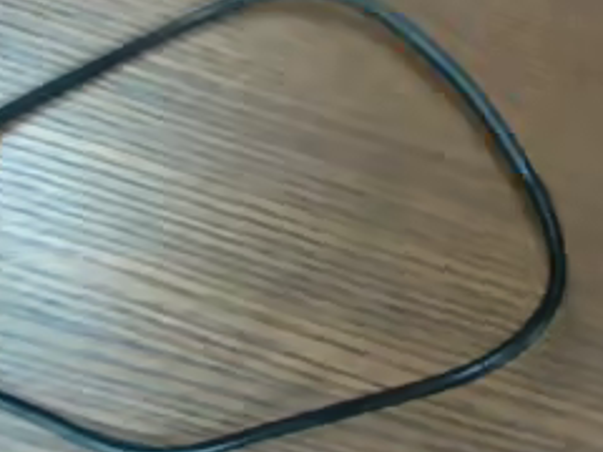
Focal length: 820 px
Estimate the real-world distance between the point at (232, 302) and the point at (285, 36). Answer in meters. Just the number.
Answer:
0.062
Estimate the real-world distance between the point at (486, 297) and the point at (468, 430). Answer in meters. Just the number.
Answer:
0.031
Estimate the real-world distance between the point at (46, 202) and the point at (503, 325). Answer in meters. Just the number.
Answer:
0.109
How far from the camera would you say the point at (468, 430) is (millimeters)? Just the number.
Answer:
185
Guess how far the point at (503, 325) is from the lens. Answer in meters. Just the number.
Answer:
0.188
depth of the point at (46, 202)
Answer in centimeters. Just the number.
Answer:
18.5
